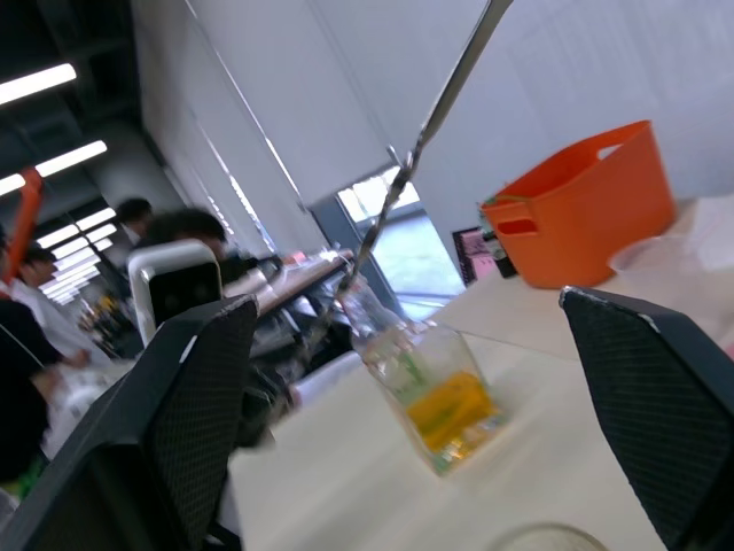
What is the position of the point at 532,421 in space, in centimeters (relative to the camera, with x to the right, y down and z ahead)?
(15.9, 14.3, 43.0)

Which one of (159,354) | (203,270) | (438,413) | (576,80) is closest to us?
(159,354)

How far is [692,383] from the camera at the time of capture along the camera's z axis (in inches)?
2.52

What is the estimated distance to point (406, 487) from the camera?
434mm

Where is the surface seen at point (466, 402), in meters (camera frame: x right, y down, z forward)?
(0.095, 0.125, 0.432)

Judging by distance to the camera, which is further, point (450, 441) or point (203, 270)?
point (450, 441)

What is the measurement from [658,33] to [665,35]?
1.1 centimetres

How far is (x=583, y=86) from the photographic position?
0.869m

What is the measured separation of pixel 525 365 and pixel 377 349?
18.9 cm

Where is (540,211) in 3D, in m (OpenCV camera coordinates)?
(0.230, -0.079, 0.594)

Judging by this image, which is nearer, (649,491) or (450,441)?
(649,491)

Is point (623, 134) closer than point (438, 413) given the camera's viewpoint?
No

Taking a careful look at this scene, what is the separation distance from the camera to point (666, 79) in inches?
29.01

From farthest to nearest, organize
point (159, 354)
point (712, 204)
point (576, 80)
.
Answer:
point (576, 80)
point (712, 204)
point (159, 354)

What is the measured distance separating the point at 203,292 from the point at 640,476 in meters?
0.220

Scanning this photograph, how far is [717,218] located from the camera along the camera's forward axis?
564 mm

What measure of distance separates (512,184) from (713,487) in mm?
735

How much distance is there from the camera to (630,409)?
0.080 m

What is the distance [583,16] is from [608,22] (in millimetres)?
52

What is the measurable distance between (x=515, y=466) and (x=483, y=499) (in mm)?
41

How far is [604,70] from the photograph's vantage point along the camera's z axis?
81.5cm

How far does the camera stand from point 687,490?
0.221 feet

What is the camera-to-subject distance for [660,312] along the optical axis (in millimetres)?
76
